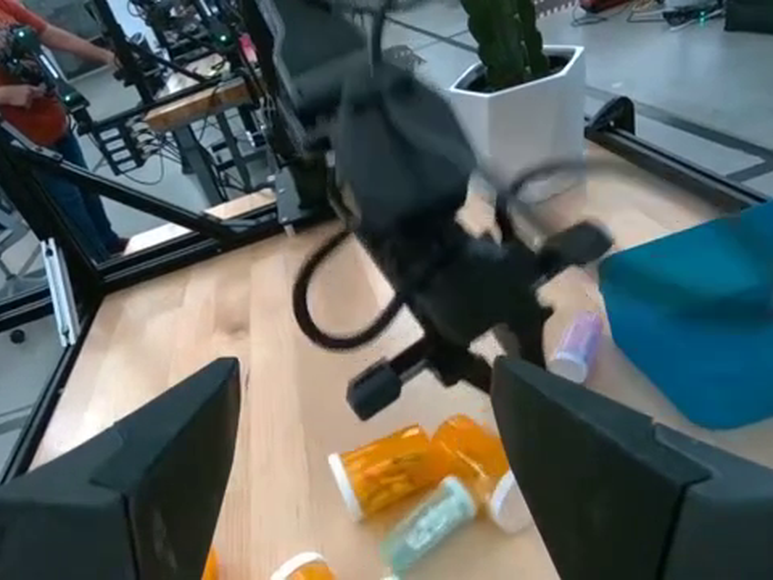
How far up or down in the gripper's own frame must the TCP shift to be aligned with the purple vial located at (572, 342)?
12.3 centimeters down

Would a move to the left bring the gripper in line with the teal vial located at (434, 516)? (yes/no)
no

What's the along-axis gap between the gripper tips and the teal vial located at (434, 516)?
approximately 15.5 centimeters

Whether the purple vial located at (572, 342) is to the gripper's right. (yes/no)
yes

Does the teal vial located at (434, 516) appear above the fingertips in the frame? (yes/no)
no

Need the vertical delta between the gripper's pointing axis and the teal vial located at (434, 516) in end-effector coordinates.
19.0 centimeters down

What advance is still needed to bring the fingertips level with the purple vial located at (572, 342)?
approximately 26.2 centimeters

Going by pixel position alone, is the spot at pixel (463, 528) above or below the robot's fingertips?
below

